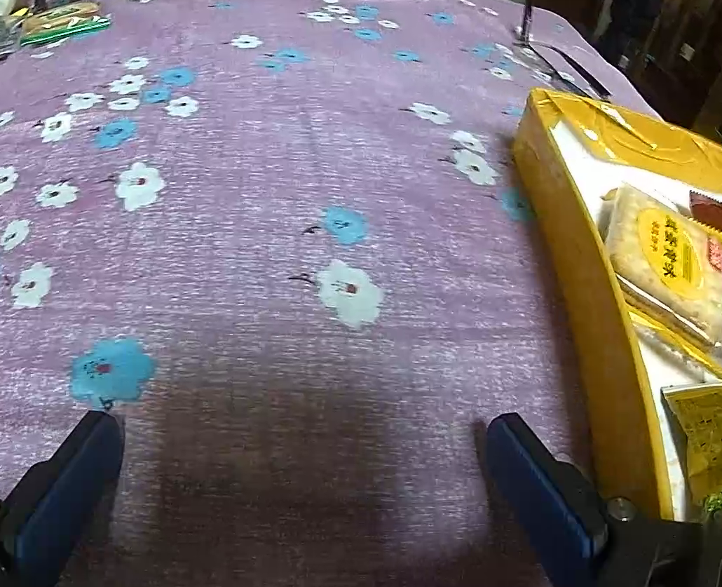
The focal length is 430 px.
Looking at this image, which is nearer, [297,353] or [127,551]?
[127,551]

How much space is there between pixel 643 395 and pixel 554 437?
0.118 feet

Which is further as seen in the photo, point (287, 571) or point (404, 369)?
point (404, 369)

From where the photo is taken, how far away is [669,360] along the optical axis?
0.489 feet

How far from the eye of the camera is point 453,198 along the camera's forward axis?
18.8 cm

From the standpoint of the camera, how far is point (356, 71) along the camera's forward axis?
254 mm

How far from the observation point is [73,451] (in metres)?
0.077

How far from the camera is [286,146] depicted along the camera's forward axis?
192mm

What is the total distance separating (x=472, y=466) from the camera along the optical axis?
117mm

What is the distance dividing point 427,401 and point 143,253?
111mm

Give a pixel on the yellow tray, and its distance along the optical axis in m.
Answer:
(594,266), 0.136 m

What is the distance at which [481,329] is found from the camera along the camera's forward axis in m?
0.147

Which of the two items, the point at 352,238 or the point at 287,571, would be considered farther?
the point at 352,238

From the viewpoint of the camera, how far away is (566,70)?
13.43 inches

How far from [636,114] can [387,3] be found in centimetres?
27.7

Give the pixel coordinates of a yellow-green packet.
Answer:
(719,440)

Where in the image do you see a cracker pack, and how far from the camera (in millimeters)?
(664,258), 154 millimeters

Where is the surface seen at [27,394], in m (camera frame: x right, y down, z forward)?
(-0.102, 0.032, 0.102)

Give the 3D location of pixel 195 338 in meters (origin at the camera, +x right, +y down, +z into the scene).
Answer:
(-0.051, 0.014, 0.126)

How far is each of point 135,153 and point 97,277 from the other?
0.235 ft
